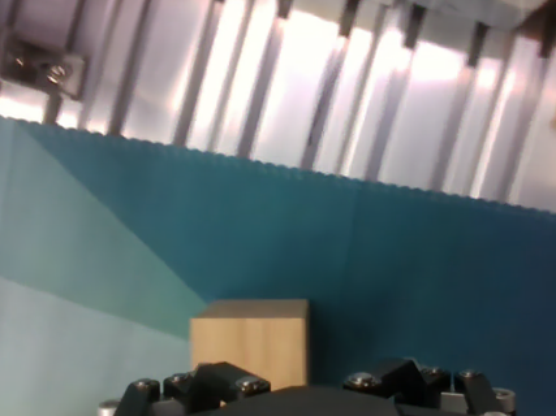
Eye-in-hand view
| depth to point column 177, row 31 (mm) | 366 |
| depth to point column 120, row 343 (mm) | 368 |
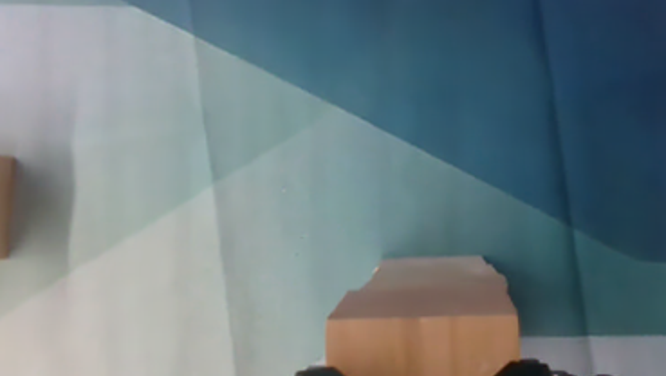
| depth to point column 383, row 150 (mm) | 480 |
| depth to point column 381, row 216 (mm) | 480 |
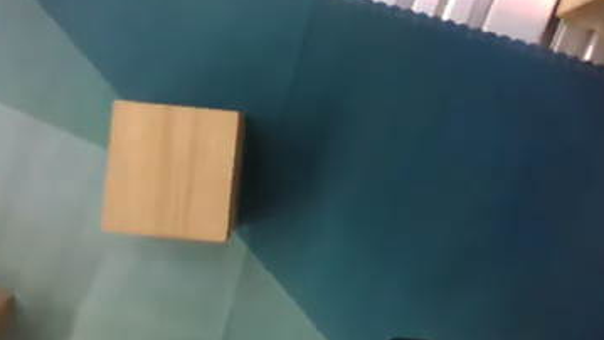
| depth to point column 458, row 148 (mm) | 403 |
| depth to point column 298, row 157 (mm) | 403 |
